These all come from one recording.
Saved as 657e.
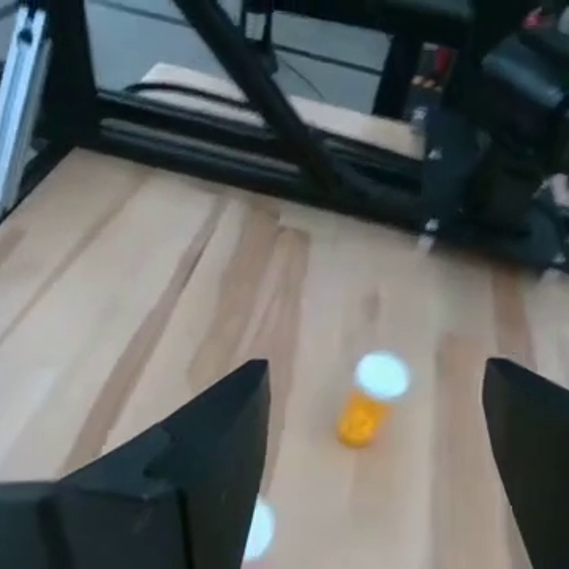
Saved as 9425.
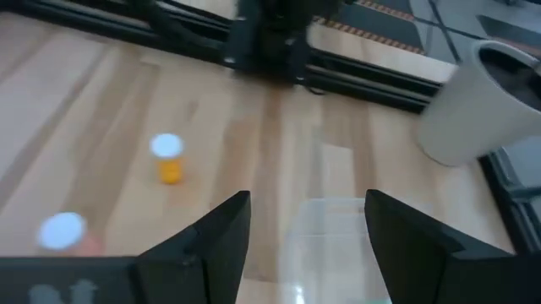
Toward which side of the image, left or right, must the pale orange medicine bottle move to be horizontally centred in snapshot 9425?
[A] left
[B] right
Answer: [B]
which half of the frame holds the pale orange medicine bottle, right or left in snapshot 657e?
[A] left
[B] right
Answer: [B]
